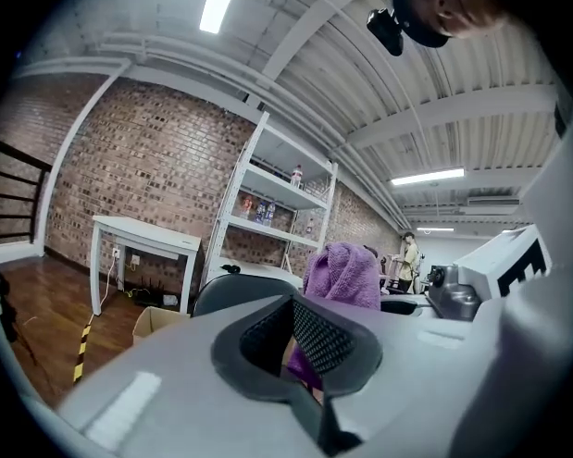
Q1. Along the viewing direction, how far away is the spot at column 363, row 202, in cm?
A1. Approximately 305.1 cm.

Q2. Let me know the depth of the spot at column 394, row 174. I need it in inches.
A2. Roughly 102.4 in from the viewpoint.

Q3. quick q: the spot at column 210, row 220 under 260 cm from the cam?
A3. Yep.

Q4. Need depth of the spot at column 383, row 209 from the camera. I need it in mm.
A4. Around 3751 mm.

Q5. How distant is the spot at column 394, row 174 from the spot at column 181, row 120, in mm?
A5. Roughly 3950 mm.

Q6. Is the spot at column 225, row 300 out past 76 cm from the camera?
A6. Nope.

